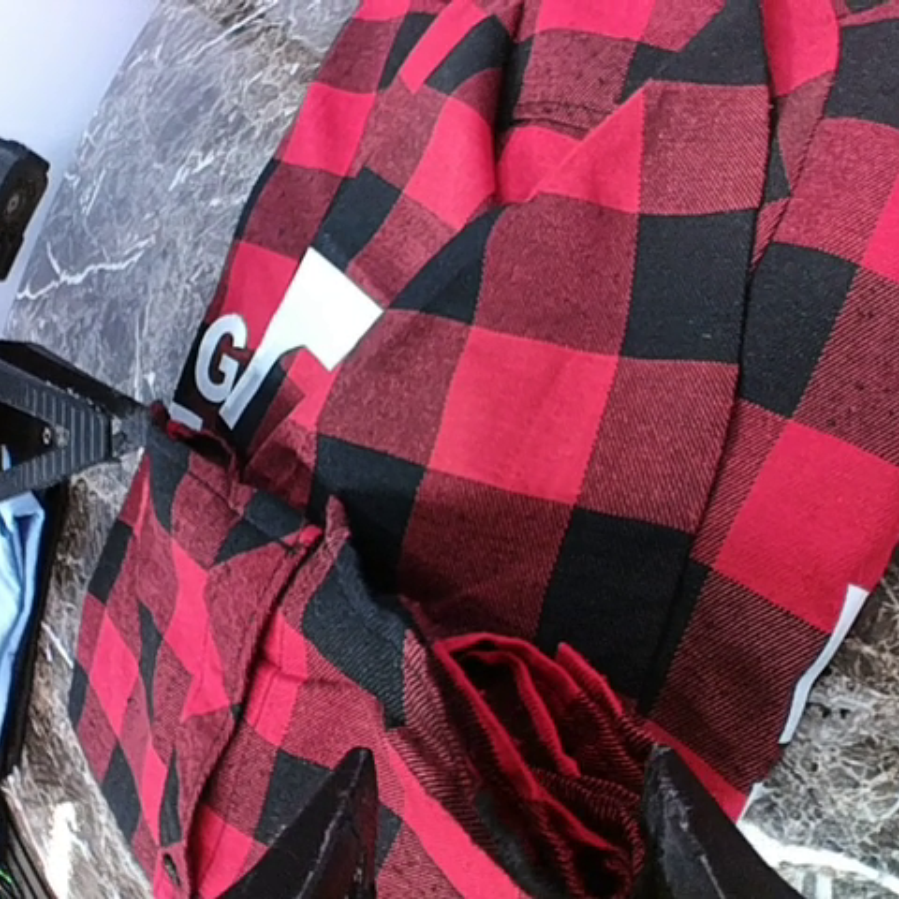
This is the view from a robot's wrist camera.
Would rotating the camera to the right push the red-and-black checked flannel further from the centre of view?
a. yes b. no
b

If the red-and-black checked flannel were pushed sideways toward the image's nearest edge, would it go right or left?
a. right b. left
a

